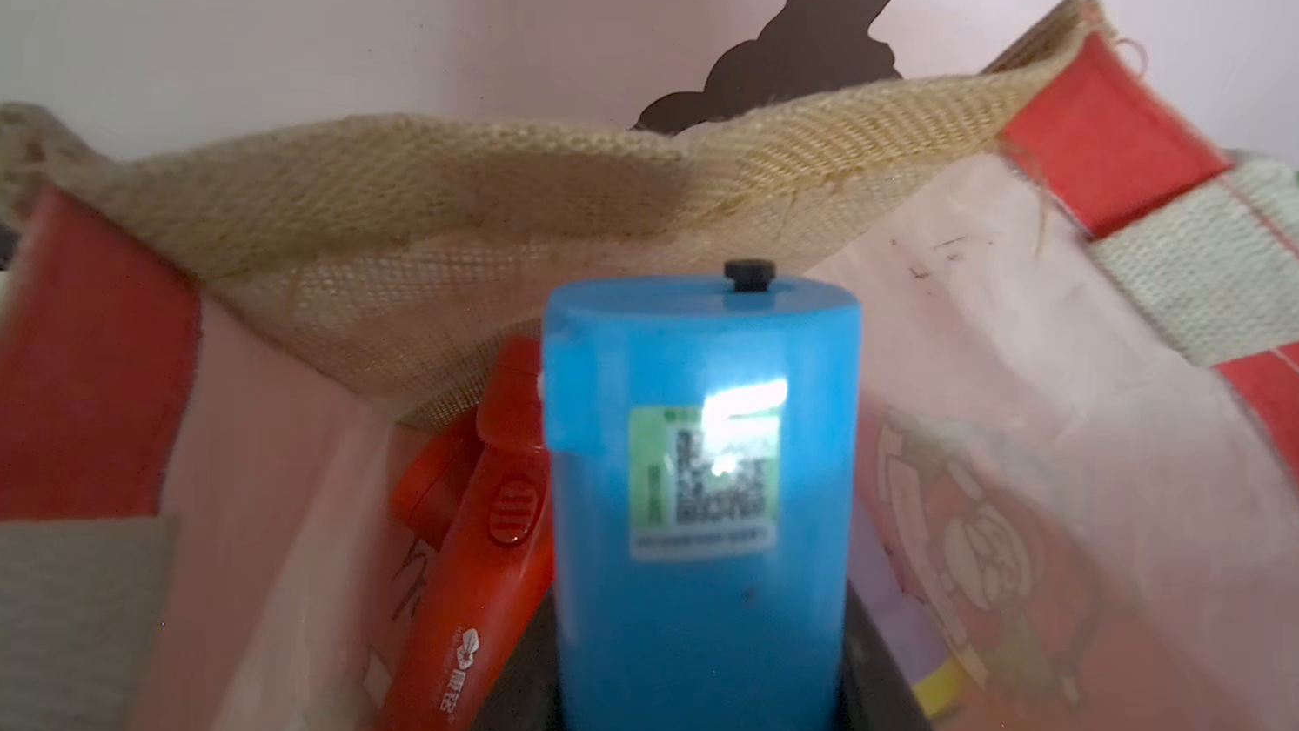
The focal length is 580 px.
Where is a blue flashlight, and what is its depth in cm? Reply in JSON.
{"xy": [693, 367], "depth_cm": 6.1}
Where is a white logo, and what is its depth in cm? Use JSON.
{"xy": [464, 663], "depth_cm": 16.6}
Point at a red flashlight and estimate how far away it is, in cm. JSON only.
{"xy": [467, 602], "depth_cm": 17.2}
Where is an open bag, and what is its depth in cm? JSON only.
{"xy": [478, 186], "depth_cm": 8.7}
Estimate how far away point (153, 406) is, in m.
0.074
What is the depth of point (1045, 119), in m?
0.135
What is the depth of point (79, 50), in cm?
23.0
